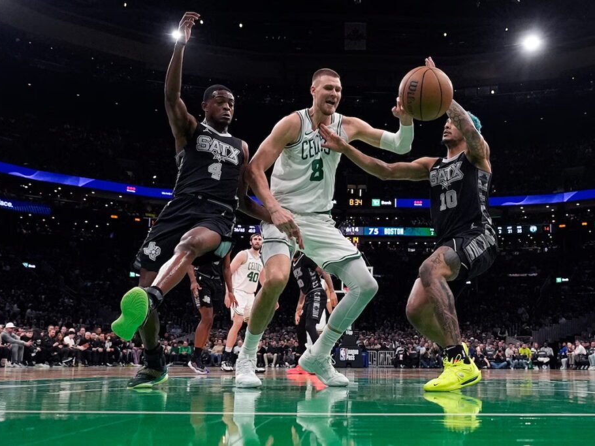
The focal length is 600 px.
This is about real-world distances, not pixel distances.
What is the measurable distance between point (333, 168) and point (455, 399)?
2198 millimetres

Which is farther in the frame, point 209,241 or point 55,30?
point 55,30

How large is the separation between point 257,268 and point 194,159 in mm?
4991

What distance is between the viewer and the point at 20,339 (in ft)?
52.6

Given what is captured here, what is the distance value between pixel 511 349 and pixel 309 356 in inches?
829

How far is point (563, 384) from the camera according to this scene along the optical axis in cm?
589

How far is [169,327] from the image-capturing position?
29394mm

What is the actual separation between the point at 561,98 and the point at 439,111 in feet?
103

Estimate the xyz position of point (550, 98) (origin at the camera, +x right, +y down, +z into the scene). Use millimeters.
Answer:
(13946, -6846, 32733)

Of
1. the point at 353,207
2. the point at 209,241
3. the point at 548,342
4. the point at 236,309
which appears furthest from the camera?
the point at 353,207

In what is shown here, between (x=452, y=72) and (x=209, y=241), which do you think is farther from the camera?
(x=452, y=72)

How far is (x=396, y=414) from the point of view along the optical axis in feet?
8.45

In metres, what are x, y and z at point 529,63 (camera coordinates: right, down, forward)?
(12.65, -8.73, 32.37)

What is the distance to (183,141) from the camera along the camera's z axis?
463cm

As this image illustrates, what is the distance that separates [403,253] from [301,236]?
118 feet

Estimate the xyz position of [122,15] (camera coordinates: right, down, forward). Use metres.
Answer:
(-8.43, -9.97, 28.83)

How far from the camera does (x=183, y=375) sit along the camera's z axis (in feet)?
23.4

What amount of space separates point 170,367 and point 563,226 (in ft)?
105

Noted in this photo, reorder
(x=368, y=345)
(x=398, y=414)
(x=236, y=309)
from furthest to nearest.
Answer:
(x=368, y=345)
(x=236, y=309)
(x=398, y=414)

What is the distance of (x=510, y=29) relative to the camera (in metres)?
28.0

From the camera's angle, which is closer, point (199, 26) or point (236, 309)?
point (236, 309)

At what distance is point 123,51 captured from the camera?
101 ft

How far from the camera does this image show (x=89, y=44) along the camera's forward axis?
2976 cm
